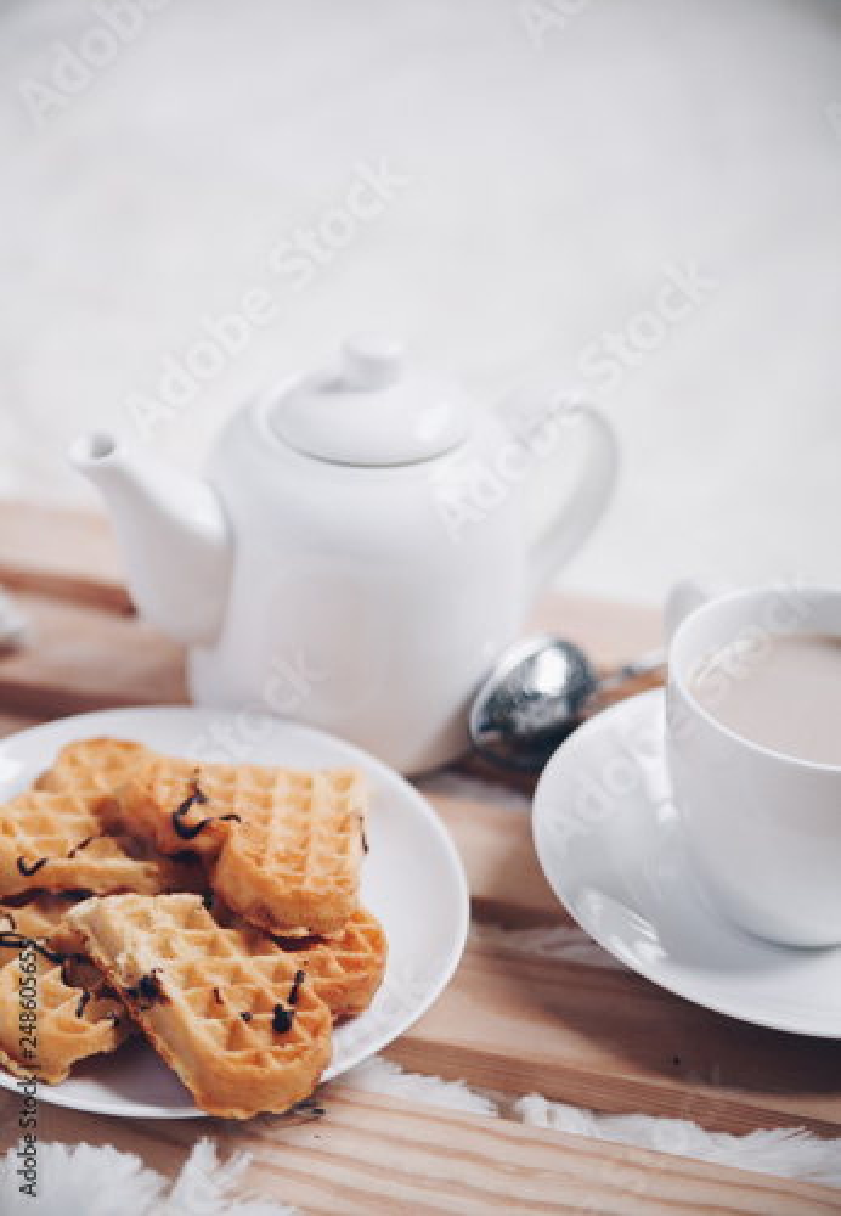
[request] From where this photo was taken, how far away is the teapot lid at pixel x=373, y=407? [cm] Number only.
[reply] 72.0
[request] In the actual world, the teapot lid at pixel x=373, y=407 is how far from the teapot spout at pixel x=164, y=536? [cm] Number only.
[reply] 8.7
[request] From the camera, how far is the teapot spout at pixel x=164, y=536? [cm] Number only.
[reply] 71.9
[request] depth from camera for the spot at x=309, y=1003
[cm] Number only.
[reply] 61.4
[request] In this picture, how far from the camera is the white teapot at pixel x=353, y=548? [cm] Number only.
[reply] 70.5
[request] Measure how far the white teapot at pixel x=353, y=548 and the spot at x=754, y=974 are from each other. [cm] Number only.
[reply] 19.7
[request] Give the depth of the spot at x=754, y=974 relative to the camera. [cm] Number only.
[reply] 64.9
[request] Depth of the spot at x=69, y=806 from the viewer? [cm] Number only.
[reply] 68.0
